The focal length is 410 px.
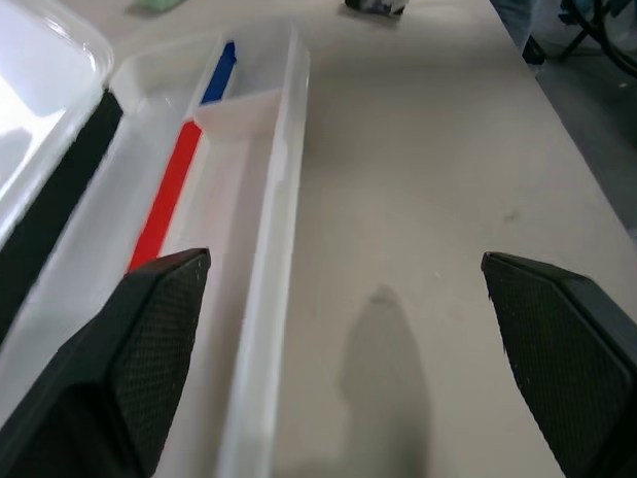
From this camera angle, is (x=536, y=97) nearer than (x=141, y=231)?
No

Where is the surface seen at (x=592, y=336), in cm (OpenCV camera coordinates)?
(4.3, 1.5, 6.3)

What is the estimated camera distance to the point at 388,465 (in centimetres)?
10.8

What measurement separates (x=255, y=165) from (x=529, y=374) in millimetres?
132

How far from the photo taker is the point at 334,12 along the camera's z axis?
0.280m

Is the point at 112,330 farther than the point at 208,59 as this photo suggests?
No

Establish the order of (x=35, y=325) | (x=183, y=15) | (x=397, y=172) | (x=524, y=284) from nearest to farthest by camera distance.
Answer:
(x=524, y=284) → (x=35, y=325) → (x=397, y=172) → (x=183, y=15)

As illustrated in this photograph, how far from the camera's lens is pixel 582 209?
0.170 metres

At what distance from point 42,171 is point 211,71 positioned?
96 mm

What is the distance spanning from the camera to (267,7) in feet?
0.921

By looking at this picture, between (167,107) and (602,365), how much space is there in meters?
0.207

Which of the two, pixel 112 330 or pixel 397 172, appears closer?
pixel 112 330

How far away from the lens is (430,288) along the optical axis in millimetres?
143

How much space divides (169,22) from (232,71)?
8.8 centimetres

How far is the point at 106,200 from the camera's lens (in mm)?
166

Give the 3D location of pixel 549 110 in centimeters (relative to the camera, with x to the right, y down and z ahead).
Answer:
(12.5, -7.0, 21.7)

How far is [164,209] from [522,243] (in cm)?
14.0

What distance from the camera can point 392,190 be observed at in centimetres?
17.3

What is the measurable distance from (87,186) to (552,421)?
0.179 metres

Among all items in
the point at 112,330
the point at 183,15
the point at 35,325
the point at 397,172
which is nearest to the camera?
the point at 112,330

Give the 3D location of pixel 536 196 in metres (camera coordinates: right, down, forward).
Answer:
(0.095, -0.019, 0.174)

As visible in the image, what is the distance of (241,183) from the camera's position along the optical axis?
0.170 meters

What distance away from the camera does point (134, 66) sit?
0.211 meters
